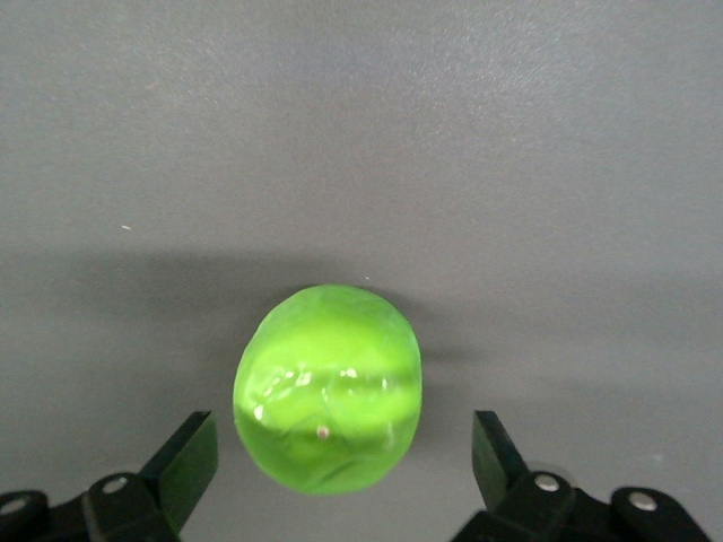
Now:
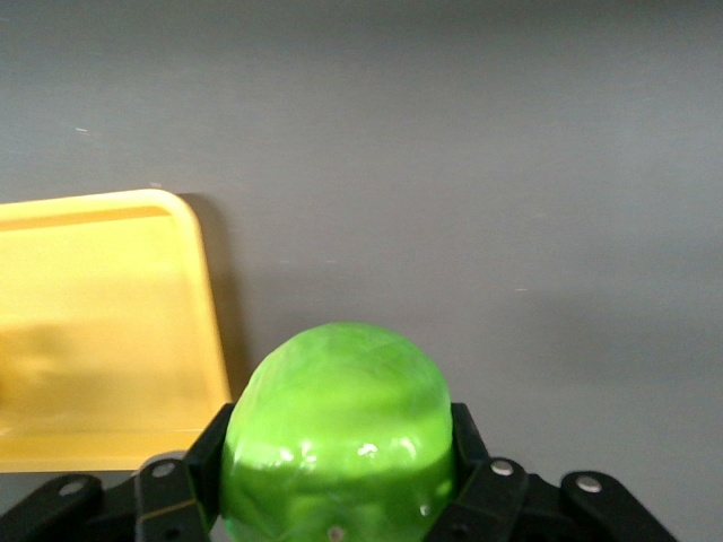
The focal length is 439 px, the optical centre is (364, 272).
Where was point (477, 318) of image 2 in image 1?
[48, 273]
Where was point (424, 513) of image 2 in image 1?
moved
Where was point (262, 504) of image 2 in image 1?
moved
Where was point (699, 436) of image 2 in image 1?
[432, 511]
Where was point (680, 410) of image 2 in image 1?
[403, 467]
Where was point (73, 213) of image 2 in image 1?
out of view
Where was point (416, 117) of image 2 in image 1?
out of view
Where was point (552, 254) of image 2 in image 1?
[178, 164]
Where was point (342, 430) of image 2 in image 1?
moved
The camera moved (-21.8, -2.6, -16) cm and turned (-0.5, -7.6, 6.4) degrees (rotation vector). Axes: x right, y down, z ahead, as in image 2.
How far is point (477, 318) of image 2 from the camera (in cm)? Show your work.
In image 1: (48, 273)
Lens distortion: small
Corrected for the turn = (48, 273) rotated by (0.5, 7.6, -6.4) degrees = (131, 299)
Shift in x = 131 - 477 = -346 px
Pixels from centre = 131 - 364 = -233 px
Depth = (focal length * move right - pixels from centre * move ahead) / shift = (439 * (-21.8) - (-233) * (-16)) / (-346) = (-9570.2 - 3728) / (-346) = -13298.2 / (-346) = 38.4 cm
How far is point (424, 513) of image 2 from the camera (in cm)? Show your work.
In image 1: it moved, so can't triangulate
Depth ≈ 12.4 cm
